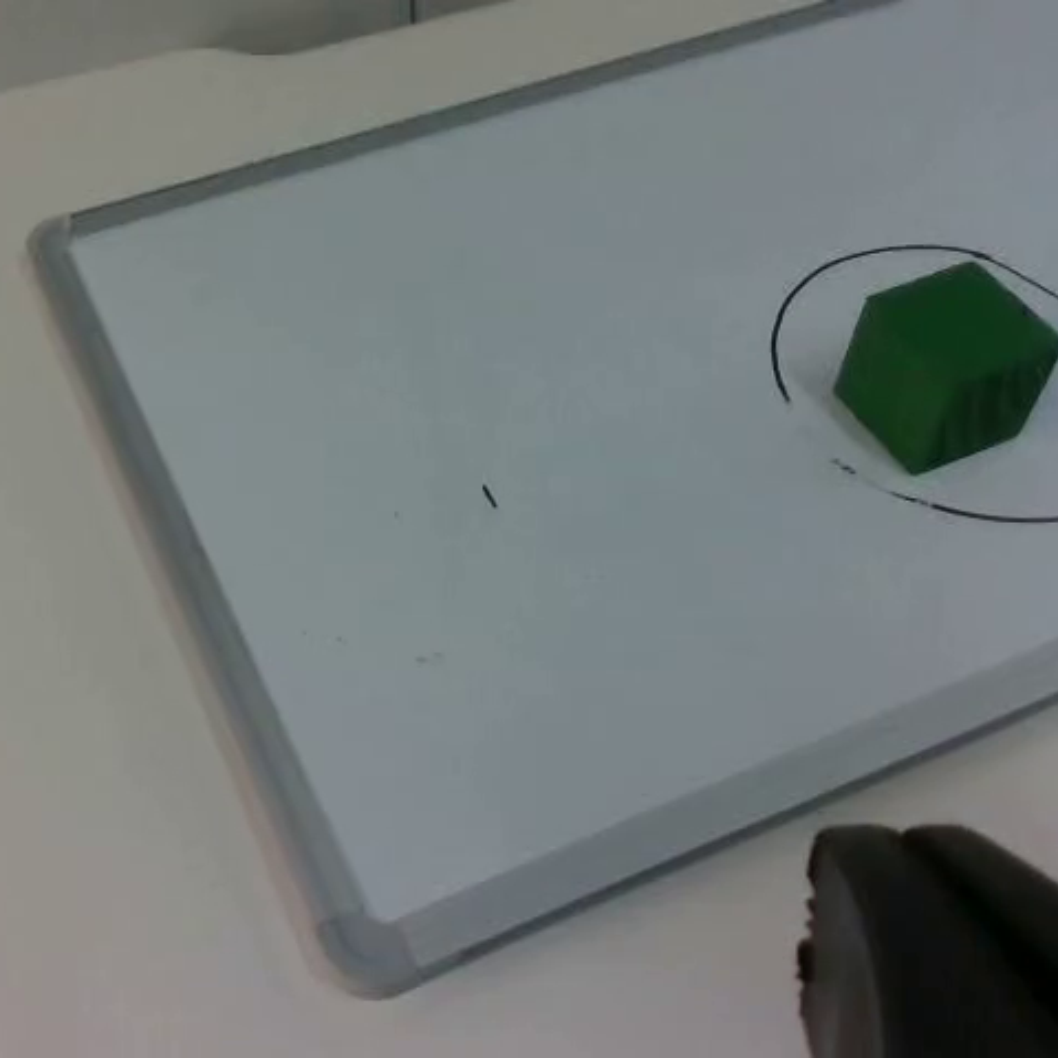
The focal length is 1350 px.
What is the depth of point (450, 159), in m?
0.638
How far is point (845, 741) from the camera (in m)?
0.431
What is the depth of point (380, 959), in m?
0.390
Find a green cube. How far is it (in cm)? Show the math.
Position in the image: (944, 366)
Edge pixels: (874, 294), (1016, 435)
Span in pixels = sqrt((1016 - 874)**2 + (435 - 294)**2) = 200 px
Real span ~ 7.6 cm
Distance from the camera = focal length * real span / span in pixels = 1350 * 7.6 / 200 = 51.3 cm
